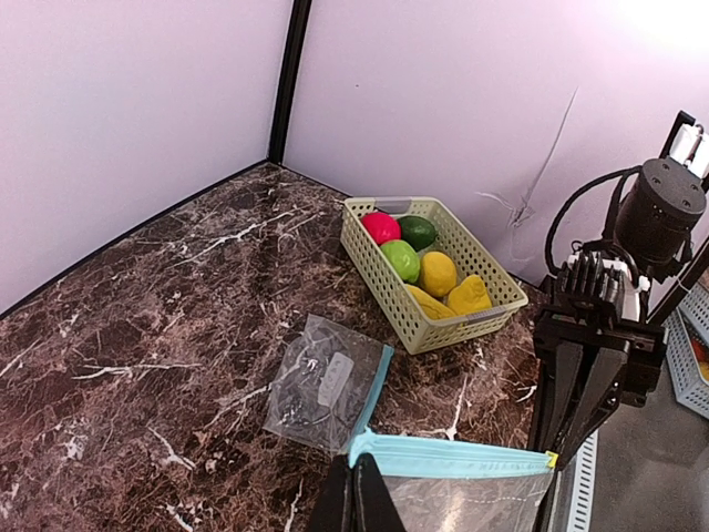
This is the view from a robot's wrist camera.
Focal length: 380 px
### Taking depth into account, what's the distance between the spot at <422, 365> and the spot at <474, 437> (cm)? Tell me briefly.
Straight line: 12.6 cm.

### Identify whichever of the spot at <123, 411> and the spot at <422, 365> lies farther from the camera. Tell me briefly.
The spot at <422, 365>, I'd say.

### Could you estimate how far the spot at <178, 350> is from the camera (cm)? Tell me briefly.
I'd say 44.6 cm.

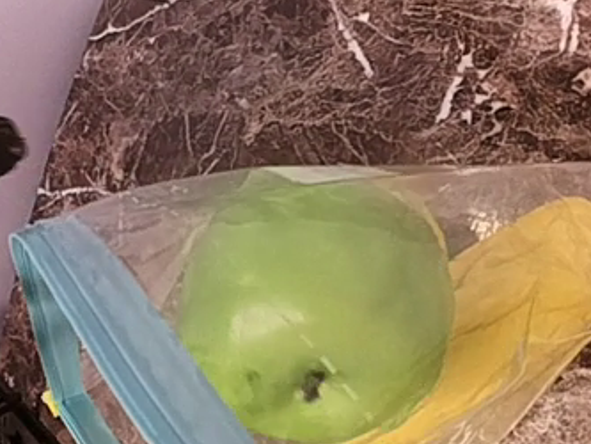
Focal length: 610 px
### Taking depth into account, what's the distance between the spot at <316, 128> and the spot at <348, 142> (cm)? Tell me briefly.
Straight line: 2.6 cm.

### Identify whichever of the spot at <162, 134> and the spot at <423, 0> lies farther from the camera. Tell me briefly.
The spot at <162, 134>, I'd say.

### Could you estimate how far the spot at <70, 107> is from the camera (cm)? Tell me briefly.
I'd say 56.3 cm.

